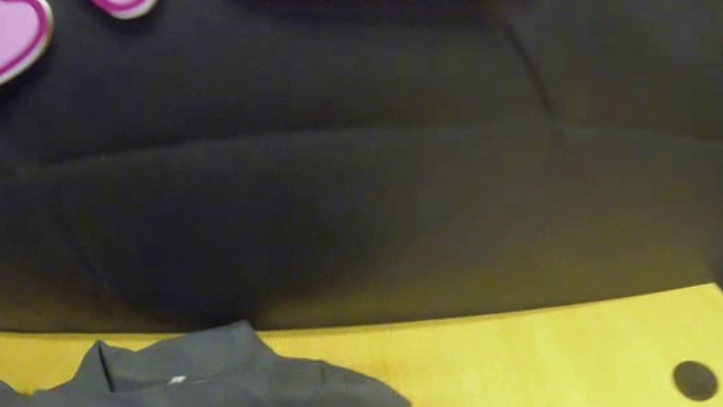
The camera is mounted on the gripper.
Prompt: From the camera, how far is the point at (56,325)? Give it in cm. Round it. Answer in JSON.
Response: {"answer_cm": 37}

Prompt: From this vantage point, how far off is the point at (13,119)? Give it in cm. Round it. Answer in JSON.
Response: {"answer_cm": 20}

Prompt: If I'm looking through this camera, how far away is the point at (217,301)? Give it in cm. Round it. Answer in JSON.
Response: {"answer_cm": 34}

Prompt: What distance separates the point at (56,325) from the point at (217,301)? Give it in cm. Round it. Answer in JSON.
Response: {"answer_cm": 22}

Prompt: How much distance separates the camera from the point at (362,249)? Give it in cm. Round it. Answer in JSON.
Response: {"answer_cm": 31}

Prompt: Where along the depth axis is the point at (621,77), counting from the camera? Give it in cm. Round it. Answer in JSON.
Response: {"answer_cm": 23}

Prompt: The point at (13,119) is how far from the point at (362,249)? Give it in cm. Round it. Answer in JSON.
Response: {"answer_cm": 26}

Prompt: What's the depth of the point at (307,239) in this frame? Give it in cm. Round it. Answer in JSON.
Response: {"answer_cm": 30}

